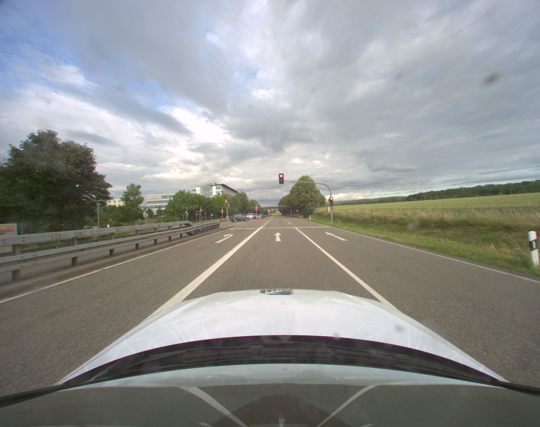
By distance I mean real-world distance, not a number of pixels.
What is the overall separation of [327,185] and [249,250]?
20096mm

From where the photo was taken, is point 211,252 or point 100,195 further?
point 100,195

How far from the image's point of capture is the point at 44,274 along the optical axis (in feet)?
16.7

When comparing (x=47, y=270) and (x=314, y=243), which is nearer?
(x=47, y=270)

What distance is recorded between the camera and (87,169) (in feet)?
58.7

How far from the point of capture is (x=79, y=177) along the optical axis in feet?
54.4

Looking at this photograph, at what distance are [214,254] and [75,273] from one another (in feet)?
12.5

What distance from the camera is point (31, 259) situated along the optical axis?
4.67 metres

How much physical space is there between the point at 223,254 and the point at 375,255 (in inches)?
215

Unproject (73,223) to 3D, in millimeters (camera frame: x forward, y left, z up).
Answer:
(18213, 18067, -1019)

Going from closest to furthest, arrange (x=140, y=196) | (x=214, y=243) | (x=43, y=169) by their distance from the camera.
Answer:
1. (x=214, y=243)
2. (x=43, y=169)
3. (x=140, y=196)

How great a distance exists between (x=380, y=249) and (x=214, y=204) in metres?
73.2

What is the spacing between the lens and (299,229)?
59.6 feet

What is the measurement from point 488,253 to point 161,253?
11809 mm

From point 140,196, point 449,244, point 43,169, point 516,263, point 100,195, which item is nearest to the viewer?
point 516,263

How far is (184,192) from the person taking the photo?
222ft

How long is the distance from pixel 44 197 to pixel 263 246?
18674mm

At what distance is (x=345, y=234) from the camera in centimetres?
1332

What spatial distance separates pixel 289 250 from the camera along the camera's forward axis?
8.22 m

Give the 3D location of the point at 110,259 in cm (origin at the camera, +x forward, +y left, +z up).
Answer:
(690, 556, -157)

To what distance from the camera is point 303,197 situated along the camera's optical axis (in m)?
61.9

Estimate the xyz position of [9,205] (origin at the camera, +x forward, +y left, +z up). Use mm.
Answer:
(13917, 18213, 495)

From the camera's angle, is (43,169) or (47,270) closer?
(47,270)
